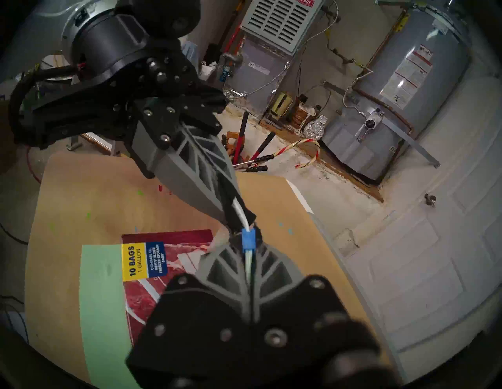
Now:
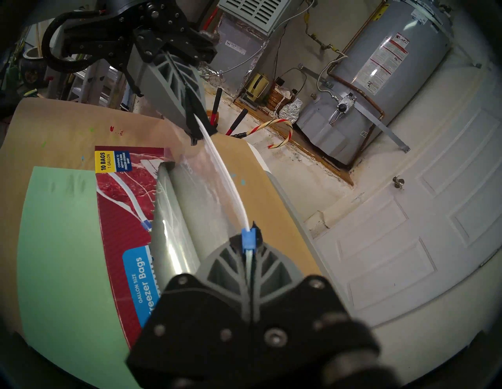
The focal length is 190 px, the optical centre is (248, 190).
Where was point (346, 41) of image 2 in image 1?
[369, 53]
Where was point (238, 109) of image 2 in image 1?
[264, 130]
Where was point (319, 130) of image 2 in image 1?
[346, 147]
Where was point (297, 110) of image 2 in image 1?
[322, 126]
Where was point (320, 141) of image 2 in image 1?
[348, 158]
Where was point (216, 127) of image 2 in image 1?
[243, 150]
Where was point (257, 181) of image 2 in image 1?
[303, 226]
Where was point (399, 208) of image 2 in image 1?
[432, 227]
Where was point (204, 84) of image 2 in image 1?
[229, 105]
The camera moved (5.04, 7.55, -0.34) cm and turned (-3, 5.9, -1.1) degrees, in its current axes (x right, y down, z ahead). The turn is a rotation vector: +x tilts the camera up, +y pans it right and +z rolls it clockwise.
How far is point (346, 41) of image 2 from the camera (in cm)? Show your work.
Match in image 1: (369, 53)
Lens distortion: too large to triangulate
Estimated depth ≈ 136.4 cm
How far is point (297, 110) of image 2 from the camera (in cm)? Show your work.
Match in image 1: (322, 126)
Lens distortion: small
Corrected for the turn = (322, 126) rotated by (3, -5.9, 1.1) degrees = (303, 118)
Disparity in y = 118 - 110 = 8 px, too small to triangulate
Estimated depth ≈ 152.1 cm
